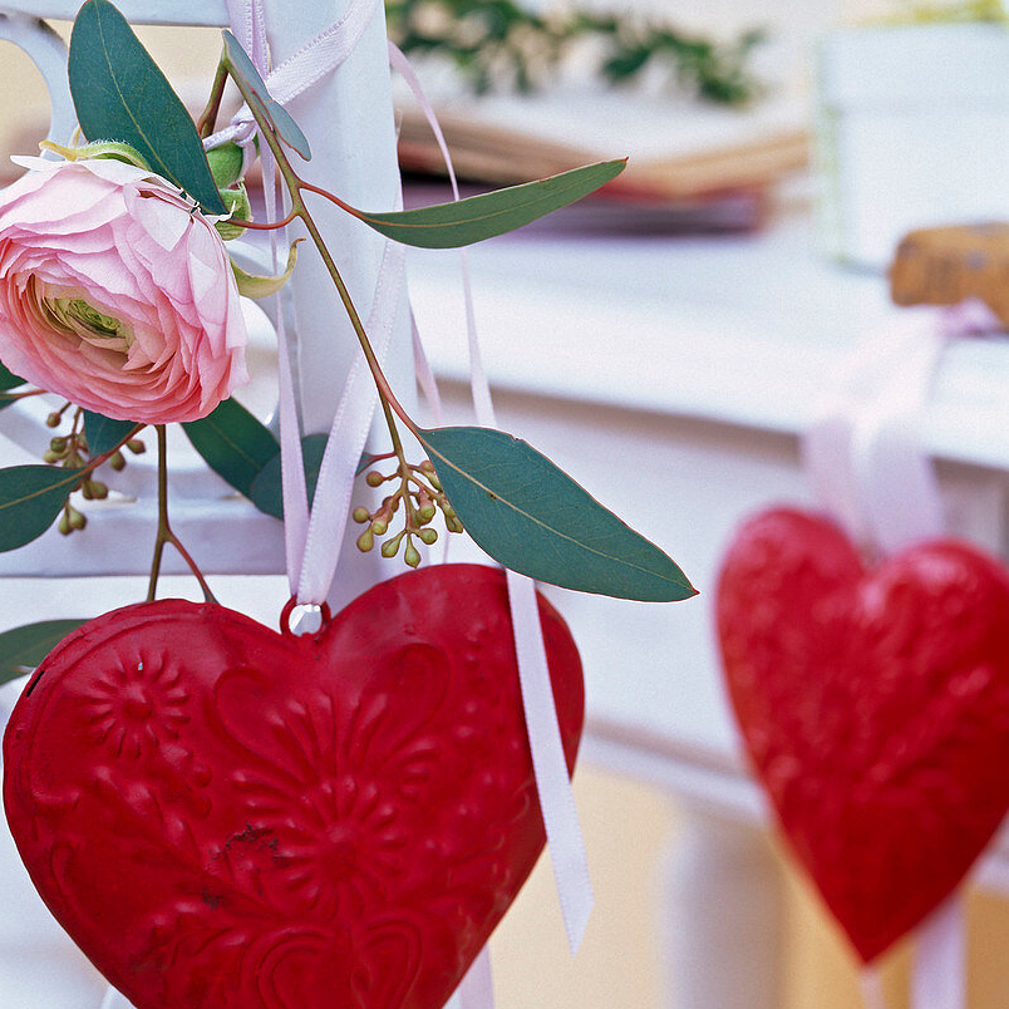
The maximum extent of the green leaf at (545, 517) is roughly 6.8 cm.
The breadth of the green leaf at (545, 517) is about 2.3 cm.
The eucalyptus branch at (404, 476) sits 52.4 cm from the camera.
The true width of the pink ranunculus flower is 6.0 cm.
Between the eucalyptus branch at (404, 476) and the green leaf at (545, 517), the distance is 3.3 cm.
